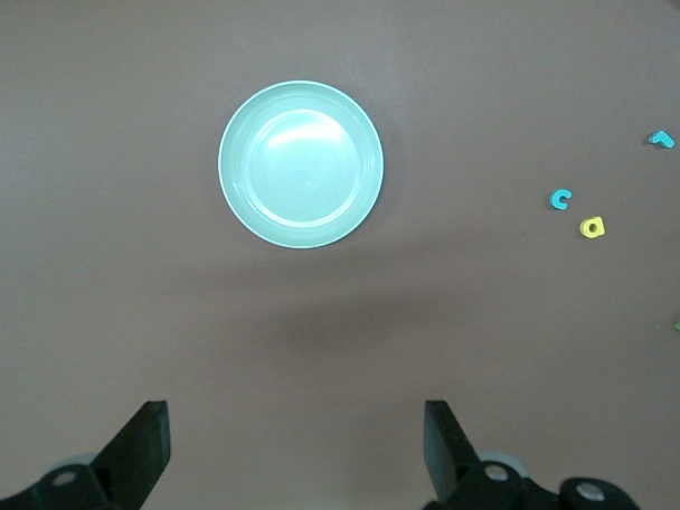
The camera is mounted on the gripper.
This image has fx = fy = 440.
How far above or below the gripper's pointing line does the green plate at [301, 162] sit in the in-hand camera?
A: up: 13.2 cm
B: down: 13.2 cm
A: up: 13.2 cm
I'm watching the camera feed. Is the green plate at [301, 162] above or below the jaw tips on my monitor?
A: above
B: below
A: above
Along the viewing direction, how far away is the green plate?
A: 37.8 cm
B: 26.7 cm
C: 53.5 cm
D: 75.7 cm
C: 53.5 cm
